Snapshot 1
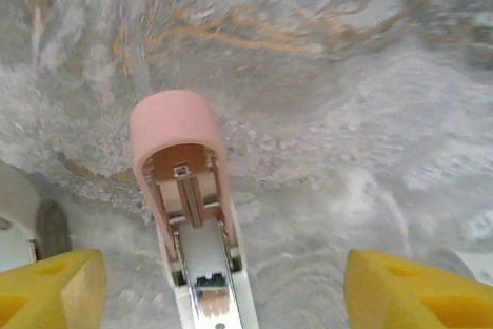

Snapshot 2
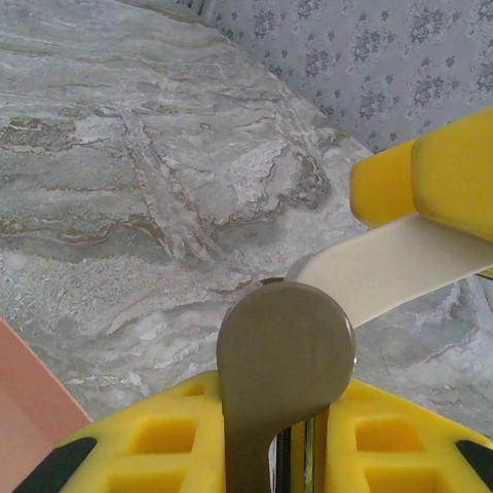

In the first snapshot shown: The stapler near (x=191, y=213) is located 4 cm from the end effector's fingertips.
